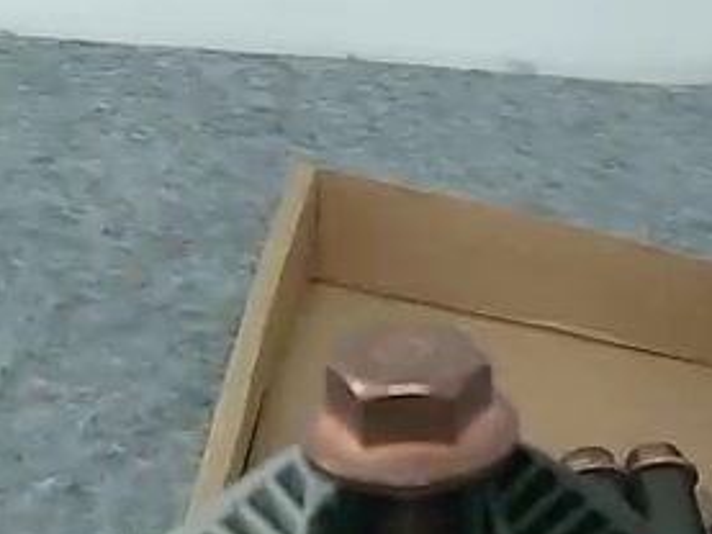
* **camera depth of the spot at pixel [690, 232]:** 42.9 cm
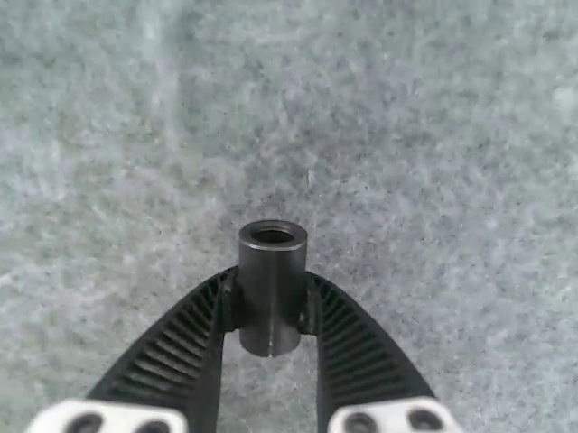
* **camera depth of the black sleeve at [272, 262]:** 10.8 cm
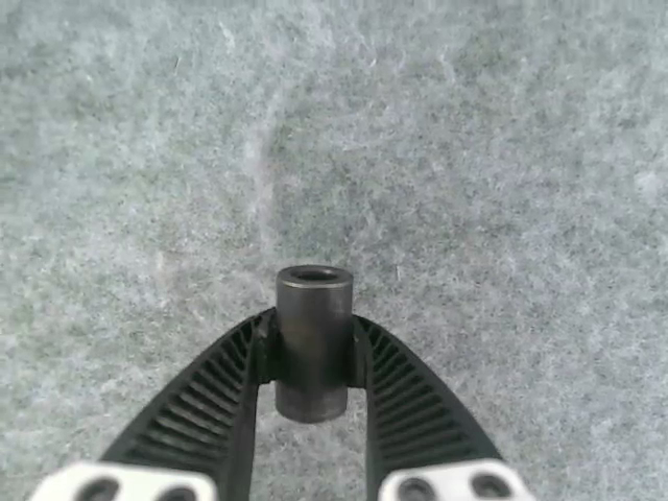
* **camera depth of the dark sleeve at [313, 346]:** 11.8 cm
